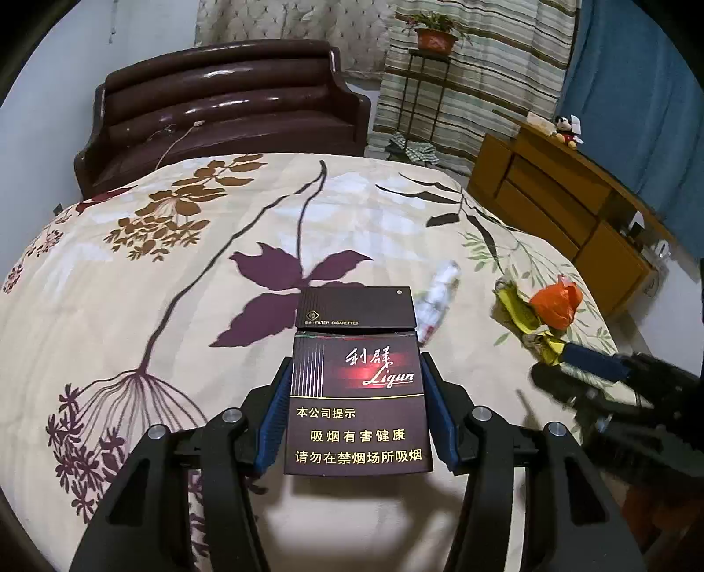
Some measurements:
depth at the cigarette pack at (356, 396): 10.0 cm.
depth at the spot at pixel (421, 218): 27.2 cm.
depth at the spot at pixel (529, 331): 17.7 cm.
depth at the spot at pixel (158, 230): 21.0 cm.
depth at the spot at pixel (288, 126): 135.3 cm.
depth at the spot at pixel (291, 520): 9.1 cm.
